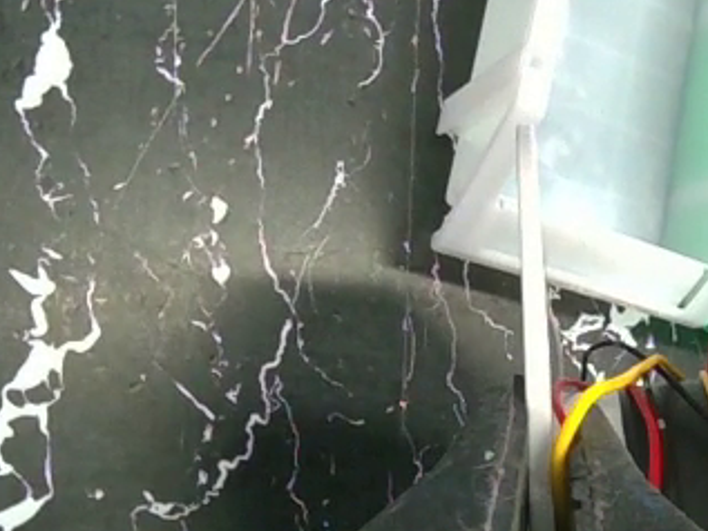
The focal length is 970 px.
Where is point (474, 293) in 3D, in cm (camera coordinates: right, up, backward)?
(4.8, -1.1, -37.6)

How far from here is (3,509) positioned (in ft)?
1.051

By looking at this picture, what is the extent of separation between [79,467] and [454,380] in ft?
0.432

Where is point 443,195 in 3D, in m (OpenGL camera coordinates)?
(0.036, 0.027, -0.378)

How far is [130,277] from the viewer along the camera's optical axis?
34.1 cm

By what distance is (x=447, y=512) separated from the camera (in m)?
0.096

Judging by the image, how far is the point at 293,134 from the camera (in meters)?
0.364

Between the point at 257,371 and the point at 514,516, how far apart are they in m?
0.256

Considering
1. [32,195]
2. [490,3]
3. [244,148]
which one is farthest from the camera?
[490,3]

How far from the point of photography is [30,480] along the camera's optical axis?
12.74 inches

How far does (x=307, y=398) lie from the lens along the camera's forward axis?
1.155 feet

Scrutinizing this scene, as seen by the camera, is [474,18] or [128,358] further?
[474,18]

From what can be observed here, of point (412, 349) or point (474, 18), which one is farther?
point (474, 18)

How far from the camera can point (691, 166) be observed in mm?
395

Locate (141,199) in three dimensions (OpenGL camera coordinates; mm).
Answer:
(-68, 22, -345)

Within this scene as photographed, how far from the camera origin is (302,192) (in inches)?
14.23

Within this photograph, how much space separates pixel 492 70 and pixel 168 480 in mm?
175

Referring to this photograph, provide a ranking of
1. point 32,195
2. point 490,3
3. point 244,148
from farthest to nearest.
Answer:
point 490,3 → point 244,148 → point 32,195

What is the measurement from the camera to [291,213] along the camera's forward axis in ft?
1.179

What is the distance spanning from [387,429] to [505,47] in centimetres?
14.4

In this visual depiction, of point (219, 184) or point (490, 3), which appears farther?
point (490, 3)

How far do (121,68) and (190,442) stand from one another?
12.8 cm

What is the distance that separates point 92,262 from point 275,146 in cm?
7.4
